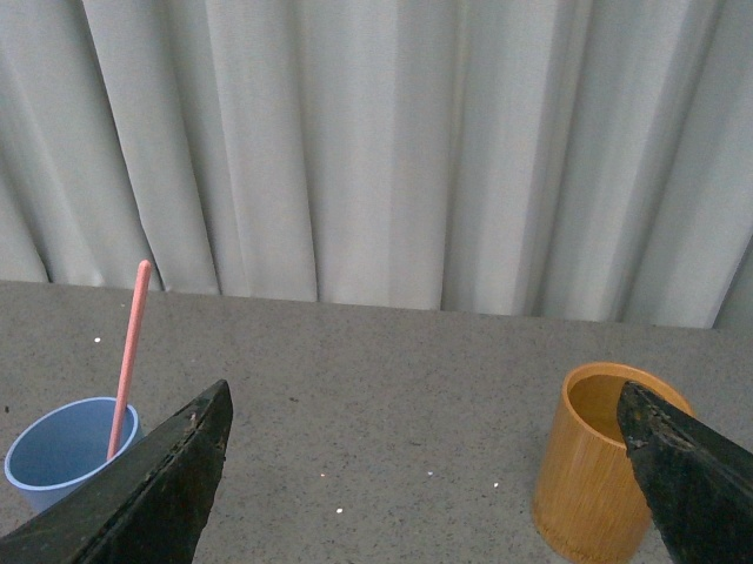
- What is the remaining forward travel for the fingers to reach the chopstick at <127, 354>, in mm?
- 187 millimetres
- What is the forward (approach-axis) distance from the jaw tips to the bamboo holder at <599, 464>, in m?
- 0.120 metres
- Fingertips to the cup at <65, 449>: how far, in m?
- 0.358 metres
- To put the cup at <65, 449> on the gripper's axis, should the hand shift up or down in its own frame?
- down
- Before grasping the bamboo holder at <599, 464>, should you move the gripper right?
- yes
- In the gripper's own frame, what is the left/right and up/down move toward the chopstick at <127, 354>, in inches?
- left: 7.3 inches, then down: 5.4 inches
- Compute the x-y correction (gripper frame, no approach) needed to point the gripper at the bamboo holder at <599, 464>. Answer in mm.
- right: 130 millimetres, then down: 171 millimetres
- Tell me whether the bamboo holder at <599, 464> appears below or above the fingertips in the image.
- below
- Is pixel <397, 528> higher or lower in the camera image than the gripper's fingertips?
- lower
